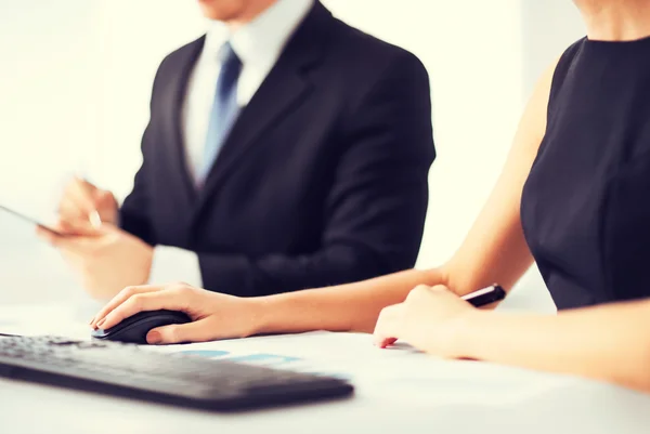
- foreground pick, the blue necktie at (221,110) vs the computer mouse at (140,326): computer mouse
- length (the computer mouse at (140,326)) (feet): 0.3
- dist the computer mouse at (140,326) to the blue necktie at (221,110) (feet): 2.9
